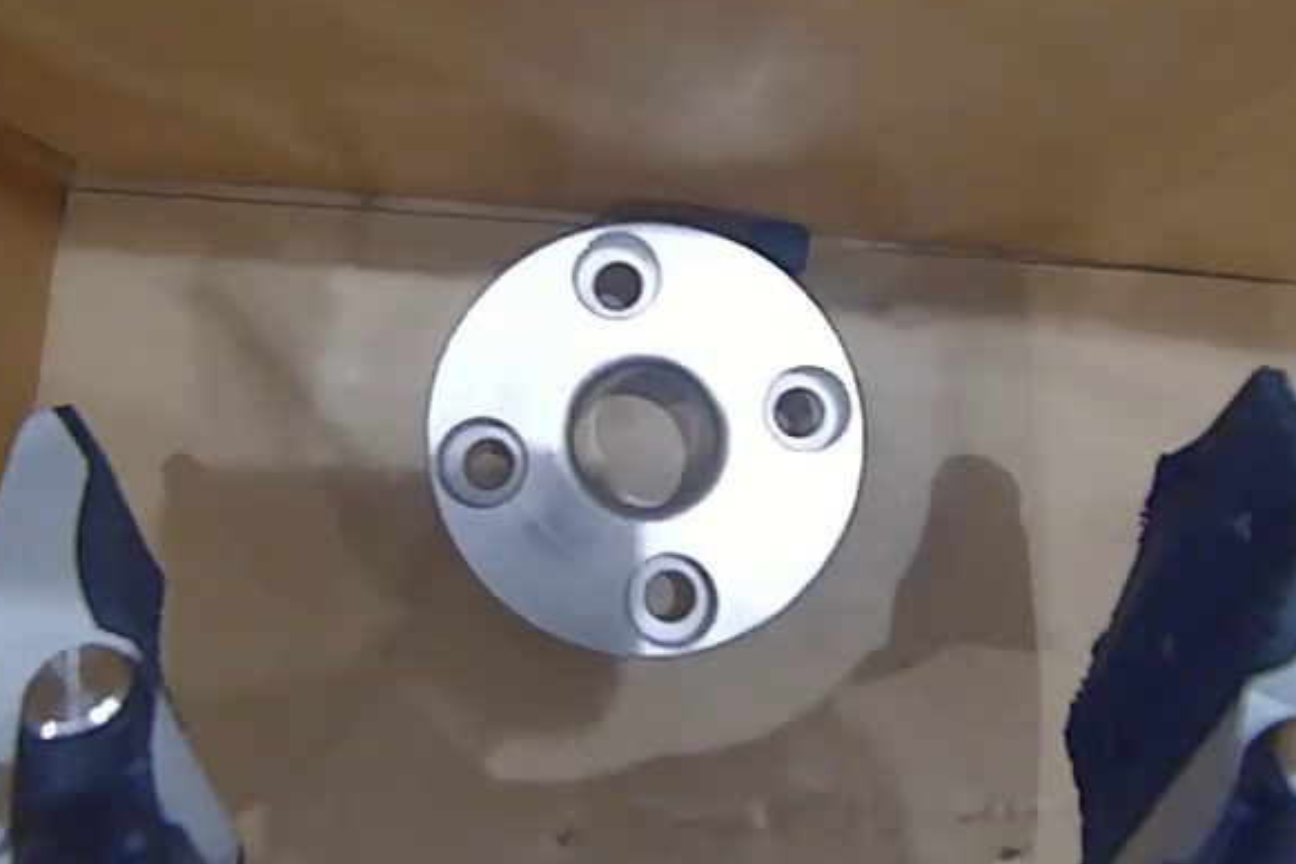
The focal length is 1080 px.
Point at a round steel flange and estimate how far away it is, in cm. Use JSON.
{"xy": [646, 446], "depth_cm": 15.8}
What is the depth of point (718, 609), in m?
0.141
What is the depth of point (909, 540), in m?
0.159
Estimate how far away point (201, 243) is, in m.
0.166
